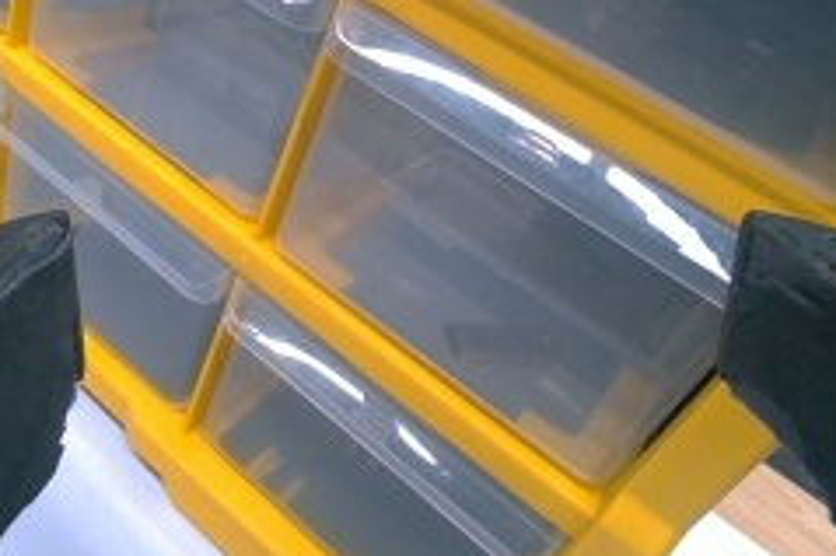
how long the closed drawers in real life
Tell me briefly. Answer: Around 0.110 m, longest side.
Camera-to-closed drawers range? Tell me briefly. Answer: Roughly 0.192 m.
